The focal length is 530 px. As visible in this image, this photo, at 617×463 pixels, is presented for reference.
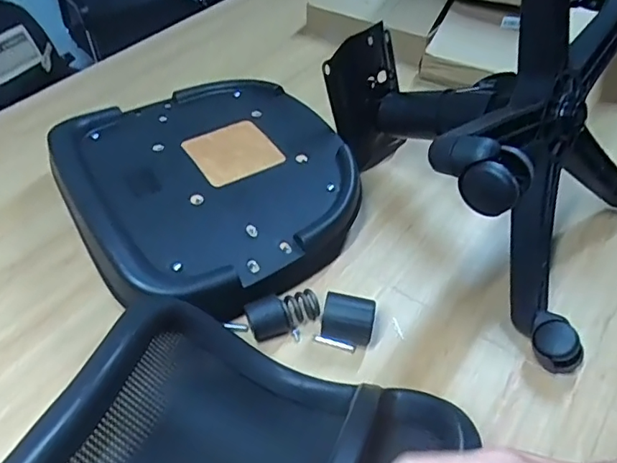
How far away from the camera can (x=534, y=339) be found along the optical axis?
666 mm

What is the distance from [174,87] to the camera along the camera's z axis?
126.8cm

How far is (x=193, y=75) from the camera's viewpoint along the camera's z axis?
1271mm

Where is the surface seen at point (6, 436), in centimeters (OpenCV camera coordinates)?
(-34.4, 23.3, 60.4)

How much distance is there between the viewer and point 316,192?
31.17 inches

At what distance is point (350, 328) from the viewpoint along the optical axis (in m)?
0.656

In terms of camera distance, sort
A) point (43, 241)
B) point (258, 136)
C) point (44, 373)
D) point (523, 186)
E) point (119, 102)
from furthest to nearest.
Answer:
point (119, 102) > point (258, 136) > point (43, 241) > point (44, 373) > point (523, 186)

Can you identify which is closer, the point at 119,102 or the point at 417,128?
the point at 417,128

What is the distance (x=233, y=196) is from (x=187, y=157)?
113mm

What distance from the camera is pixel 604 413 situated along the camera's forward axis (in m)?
0.626

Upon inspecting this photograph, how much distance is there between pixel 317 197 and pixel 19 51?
0.875 meters

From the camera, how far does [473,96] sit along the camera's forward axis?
748 millimetres

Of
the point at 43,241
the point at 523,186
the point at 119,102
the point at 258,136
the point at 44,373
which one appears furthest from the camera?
the point at 119,102

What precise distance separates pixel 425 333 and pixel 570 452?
207 mm

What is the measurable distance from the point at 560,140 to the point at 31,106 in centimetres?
93.6

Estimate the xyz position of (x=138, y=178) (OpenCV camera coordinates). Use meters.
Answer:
(-0.247, -0.077, 0.771)

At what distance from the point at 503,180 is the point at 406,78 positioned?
79.3 cm

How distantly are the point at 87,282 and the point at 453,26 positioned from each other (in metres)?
0.924

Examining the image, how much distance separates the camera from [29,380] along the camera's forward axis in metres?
0.645

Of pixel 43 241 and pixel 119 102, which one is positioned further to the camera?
pixel 119 102

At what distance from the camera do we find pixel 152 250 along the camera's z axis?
68.8cm

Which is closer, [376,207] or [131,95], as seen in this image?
[376,207]

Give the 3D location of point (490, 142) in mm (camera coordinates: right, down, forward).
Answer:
(154, -75, 450)
